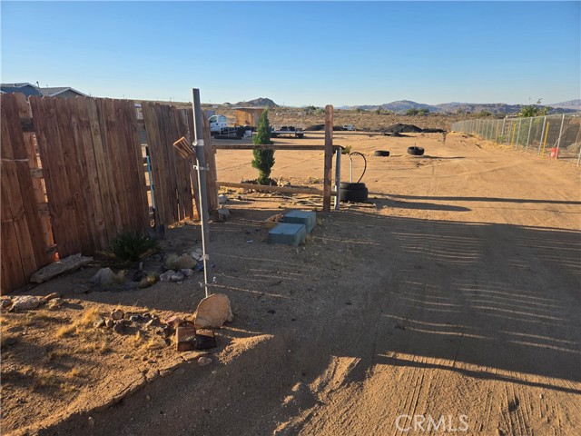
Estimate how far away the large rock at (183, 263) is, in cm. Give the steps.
Edge pixels: (170, 263), (197, 261)
True span ≈ 30.8 cm
Span in pixels = √((197 - 170)² + (263 - 261)²) = 27 px
Focal length ≈ 390 px
Depth = focal length · true span / span in pixels = 390 · 30.8 / 27 = 444.9 cm
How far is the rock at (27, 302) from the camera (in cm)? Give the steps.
Edge pixels: (12, 303), (44, 301)
True span ≈ 28.9 cm
Span in pixels = √((44 - 12)² + (303 - 301)²) = 32 px
Depth = focal length · true span / span in pixels = 390 · 28.9 / 32 = 352.2 cm
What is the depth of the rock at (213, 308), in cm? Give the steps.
Edge pixels: (194, 314), (233, 314)
True span ≈ 31.4 cm
Span in pixels = 233 - 194 = 39 px
Depth = focal length · true span / span in pixels = 390 · 31.4 / 39 = 314.0 cm
